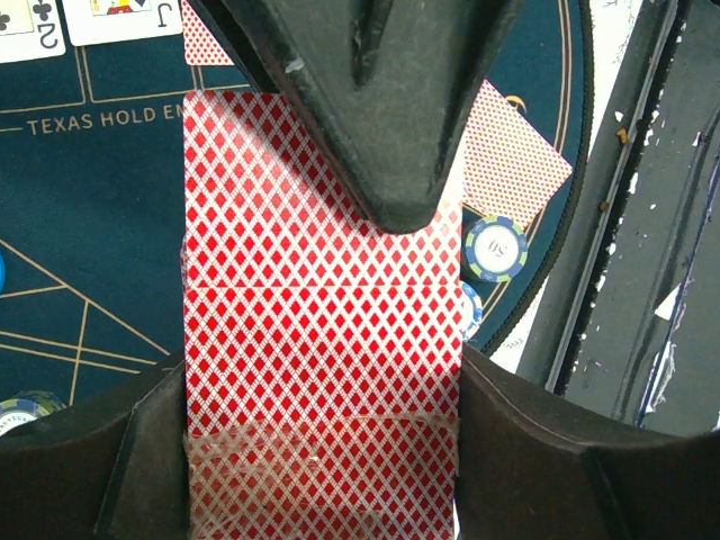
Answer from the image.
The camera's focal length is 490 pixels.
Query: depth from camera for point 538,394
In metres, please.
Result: Close to 0.094 m.
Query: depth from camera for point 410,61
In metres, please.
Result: Close to 0.086 m.
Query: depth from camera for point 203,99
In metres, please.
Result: Close to 0.098 m.
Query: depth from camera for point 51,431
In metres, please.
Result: Close to 0.067 m.
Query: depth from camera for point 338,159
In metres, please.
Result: Close to 0.090 m.
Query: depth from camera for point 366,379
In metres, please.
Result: Close to 0.109 m.
